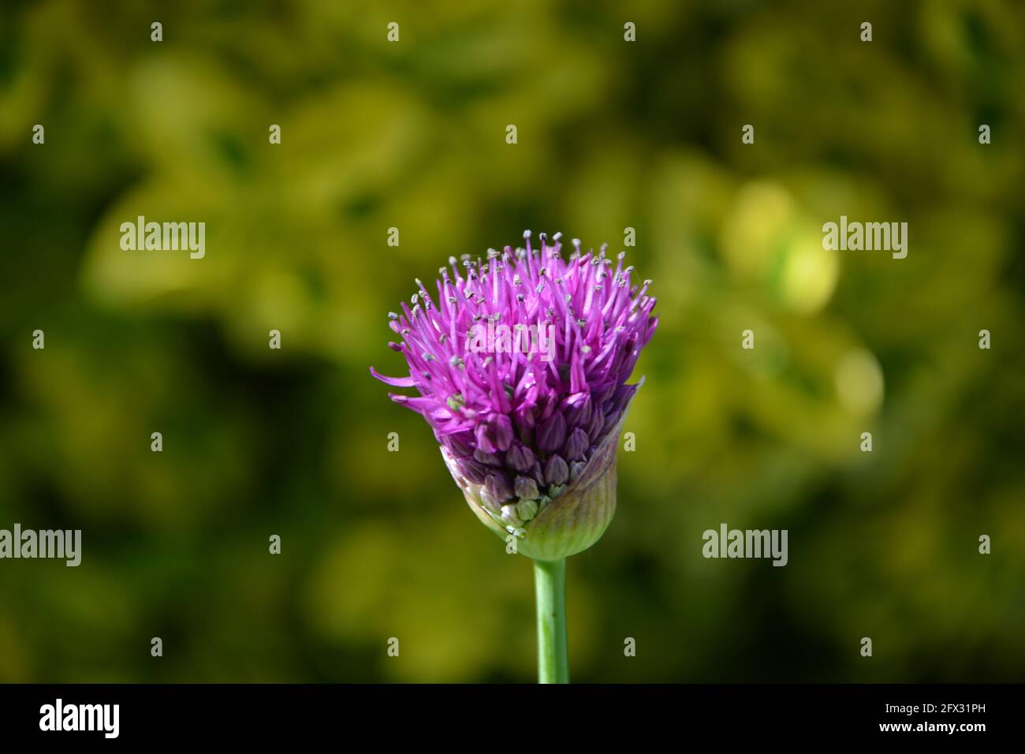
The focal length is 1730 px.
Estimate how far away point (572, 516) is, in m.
0.30
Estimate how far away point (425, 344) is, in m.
0.31
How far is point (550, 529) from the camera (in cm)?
30.0
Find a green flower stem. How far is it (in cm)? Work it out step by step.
Position in the image: (552, 621)
Edges: (549, 560), (553, 682)
Size in the image = √((553 - 549)² + (682 - 560)²) = 122 px
Real size ≈ 2.1 cm
Distance = focal length · real size / size in the image = 1730 · 2.1 / 122 = 29.8 cm
